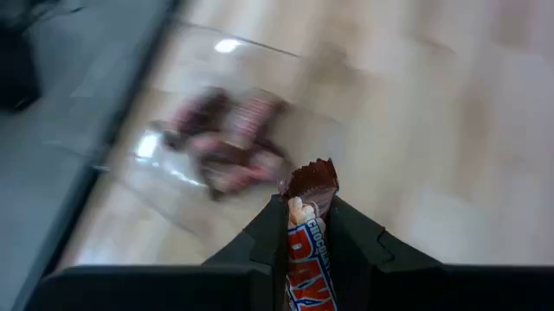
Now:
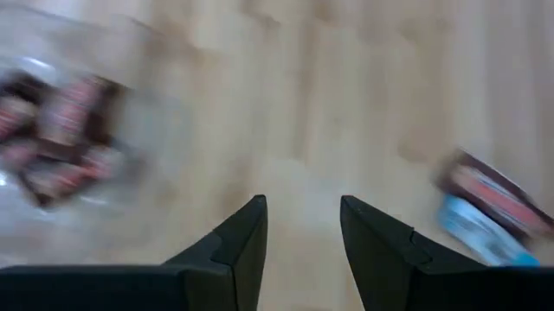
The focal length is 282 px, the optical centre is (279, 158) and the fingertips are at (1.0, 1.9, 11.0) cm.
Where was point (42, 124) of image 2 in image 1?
[224, 130]
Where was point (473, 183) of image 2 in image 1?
out of view
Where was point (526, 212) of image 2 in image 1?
out of view
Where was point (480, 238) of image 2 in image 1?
out of view
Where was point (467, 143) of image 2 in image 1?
out of view
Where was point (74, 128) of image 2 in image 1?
[248, 135]
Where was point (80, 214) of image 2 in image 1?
[241, 210]
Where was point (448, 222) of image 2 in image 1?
out of view
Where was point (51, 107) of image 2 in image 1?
[233, 116]
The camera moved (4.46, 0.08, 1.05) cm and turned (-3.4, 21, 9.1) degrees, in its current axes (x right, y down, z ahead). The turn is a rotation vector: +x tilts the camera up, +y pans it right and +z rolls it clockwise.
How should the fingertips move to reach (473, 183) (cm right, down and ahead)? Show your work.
Match in image 1: out of view, so can't triangulate
Estimated depth ≈ 24.2 cm
Right of the camera ≈ 16.9 cm
Down from the camera ≈ 2.2 cm
From the fingertips = (right, down, depth) − fingertips = (16.9, 2.2, 24.2) − (1.0, 1.9, 11.0) = (15.9, 0.3, 13.2) cm
Between the fingers? no
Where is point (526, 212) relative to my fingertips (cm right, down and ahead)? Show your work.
Match in image 1: out of view, so can't triangulate
Estimated depth ≈ 23.0 cm
Right of the camera ≈ 20.5 cm
Down from the camera ≈ 4.5 cm
From the fingertips = (right, down, depth) − fingertips = (20.5, 4.5, 23.0) − (1.0, 1.9, 11.0) = (19.5, 2.6, 12.0) cm
Between the fingers? no
